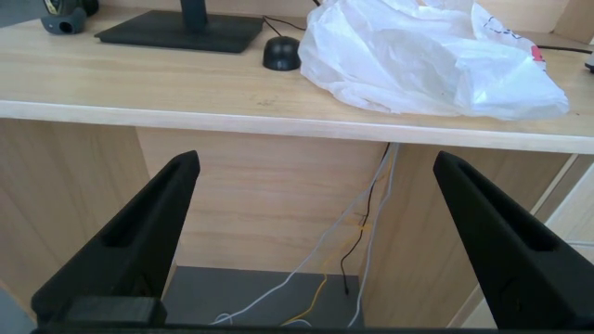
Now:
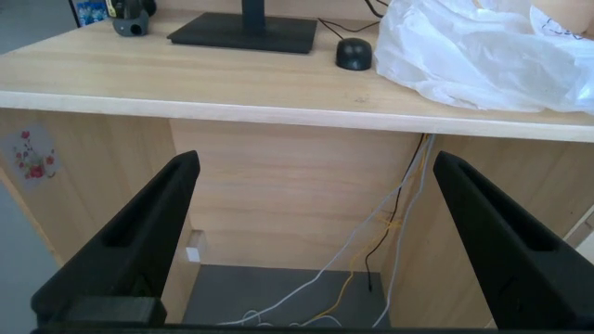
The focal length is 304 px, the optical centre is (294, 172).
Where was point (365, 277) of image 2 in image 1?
[340, 280]
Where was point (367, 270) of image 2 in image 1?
[342, 273]
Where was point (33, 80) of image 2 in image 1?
out of view
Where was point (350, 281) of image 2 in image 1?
[325, 284]
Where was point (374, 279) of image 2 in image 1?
[351, 282]
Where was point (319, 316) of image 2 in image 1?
[293, 320]
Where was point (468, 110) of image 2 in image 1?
[380, 114]
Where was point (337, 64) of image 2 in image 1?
[263, 64]
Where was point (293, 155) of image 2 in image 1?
[259, 156]
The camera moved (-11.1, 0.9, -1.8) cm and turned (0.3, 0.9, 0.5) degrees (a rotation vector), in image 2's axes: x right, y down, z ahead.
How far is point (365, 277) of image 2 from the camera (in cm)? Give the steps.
Match in image 1: (340, 280)
Lens distortion: small
Without the rotation = (340, 280) rotated by (-0.3, -0.9, -0.5) degrees = (336, 281)
Disparity in x = 336 - 365 = -29 px
Pixels from centre = 336 - 294 = 42 px
Depth = (focal length · move right - pixels from centre · move ahead) / disparity = (304 · (-11.1) - 42 · (-1.8)) / (-29) = (-3374.4 - (-75.6)) / (-29) = -3298.8 / (-29) = 113.8 cm
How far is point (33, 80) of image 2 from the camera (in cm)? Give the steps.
Match in image 1: out of view, so can't triangulate
Estimated depth ≈ 37.0 cm
